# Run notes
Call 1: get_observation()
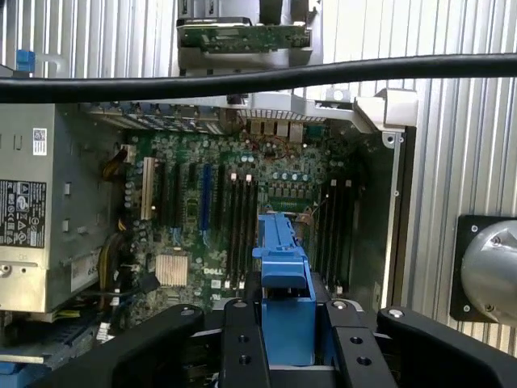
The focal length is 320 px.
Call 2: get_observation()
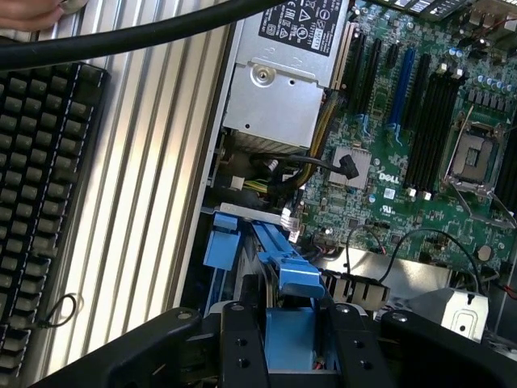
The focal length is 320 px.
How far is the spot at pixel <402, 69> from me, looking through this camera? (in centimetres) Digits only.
37.7
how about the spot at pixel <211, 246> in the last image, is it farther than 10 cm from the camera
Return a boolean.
True
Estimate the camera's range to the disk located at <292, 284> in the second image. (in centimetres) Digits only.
12.2
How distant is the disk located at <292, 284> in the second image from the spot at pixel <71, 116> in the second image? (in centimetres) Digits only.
31.7
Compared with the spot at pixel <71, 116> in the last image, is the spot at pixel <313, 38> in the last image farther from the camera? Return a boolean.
False
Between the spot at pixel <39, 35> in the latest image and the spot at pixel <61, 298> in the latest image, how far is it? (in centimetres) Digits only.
29.9
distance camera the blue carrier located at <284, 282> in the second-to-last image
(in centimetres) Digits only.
11.9
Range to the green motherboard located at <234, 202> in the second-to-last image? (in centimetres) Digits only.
45.1
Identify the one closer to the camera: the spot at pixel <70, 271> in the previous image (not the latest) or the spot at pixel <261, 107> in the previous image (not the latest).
spot at pixel <261, 107> in the previous image (not the latest)
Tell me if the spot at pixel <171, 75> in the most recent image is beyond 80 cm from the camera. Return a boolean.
False
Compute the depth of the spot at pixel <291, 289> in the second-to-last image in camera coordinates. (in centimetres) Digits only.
12.2
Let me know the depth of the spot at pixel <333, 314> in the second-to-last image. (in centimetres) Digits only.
10.4
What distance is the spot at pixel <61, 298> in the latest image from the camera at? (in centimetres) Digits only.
37.2
